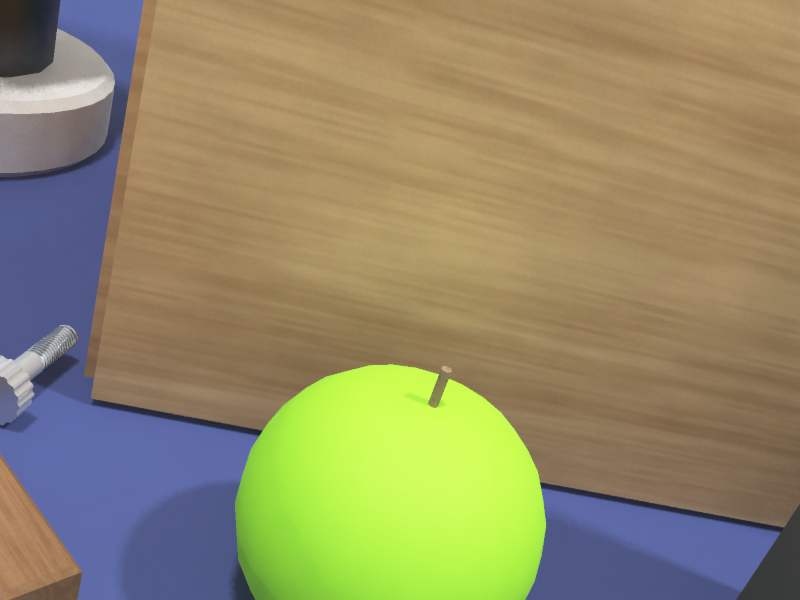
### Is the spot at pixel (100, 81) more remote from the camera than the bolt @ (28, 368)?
Yep.

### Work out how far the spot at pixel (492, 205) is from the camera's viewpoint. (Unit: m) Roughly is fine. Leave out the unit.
0.26

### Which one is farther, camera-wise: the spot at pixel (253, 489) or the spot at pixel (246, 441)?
spot at pixel (246, 441)

